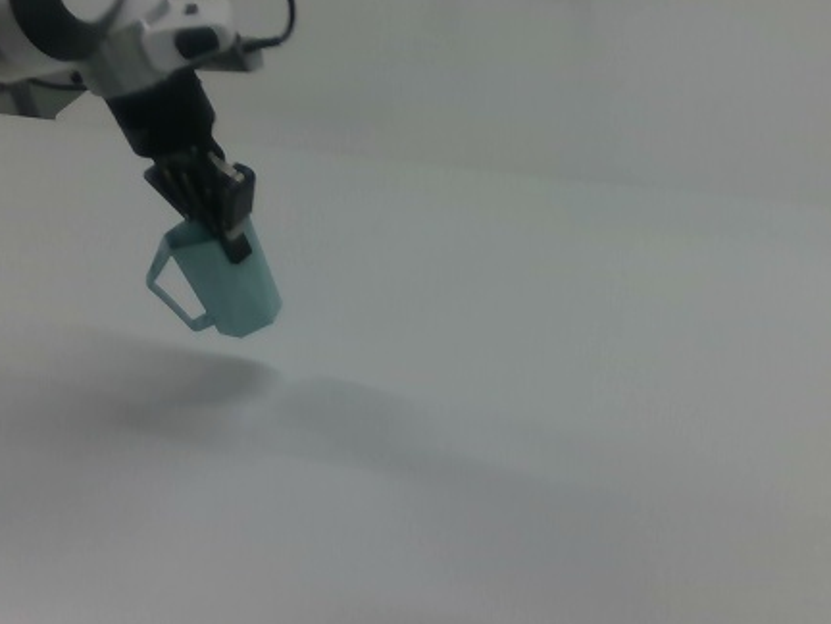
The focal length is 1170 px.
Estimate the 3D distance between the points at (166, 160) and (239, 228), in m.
0.084
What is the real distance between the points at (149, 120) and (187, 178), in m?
0.062
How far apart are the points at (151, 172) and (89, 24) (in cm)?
22.8
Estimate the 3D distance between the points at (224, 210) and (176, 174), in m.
0.053
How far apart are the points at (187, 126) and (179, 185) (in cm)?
7.0
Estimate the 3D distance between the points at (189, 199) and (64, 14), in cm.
24.0
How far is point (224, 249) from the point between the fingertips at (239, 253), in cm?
1.5
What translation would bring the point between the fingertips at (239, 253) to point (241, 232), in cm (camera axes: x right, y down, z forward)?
0.5, -1.8, -2.1
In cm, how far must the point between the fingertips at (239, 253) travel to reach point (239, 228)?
3.2
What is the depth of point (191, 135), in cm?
93.1
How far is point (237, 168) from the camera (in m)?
0.940
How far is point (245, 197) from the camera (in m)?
0.965
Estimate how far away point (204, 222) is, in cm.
100.2
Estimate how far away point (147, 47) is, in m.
0.884
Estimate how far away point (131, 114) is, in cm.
91.6
